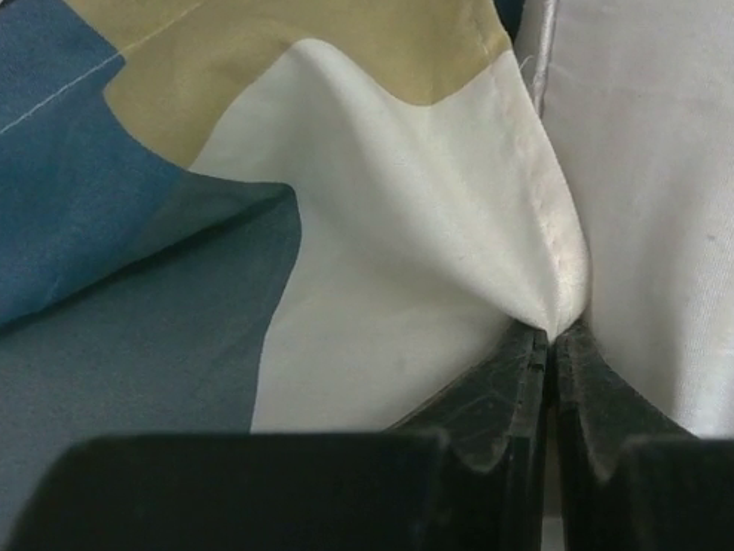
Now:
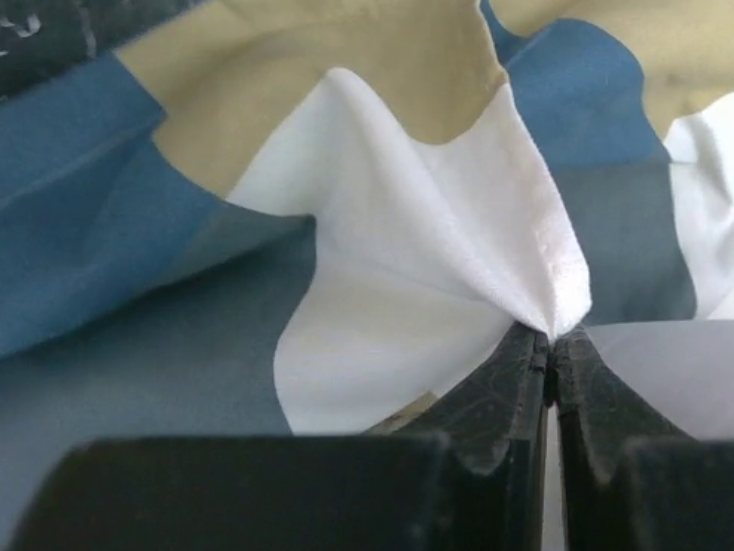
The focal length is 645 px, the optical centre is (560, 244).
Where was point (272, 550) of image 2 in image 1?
on the gripper
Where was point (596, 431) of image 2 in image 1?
on the gripper
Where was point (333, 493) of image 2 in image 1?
on the gripper
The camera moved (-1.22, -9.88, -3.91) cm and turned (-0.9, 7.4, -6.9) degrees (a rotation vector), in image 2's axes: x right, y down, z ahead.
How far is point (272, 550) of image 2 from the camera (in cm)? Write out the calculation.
Match in image 1: it moves with the camera, so can't triangulate
Estimated depth: about 3.0 cm
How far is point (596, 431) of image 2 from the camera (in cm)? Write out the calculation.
Match in image 1: it moves with the camera, so can't triangulate
Estimated depth: about 7.8 cm
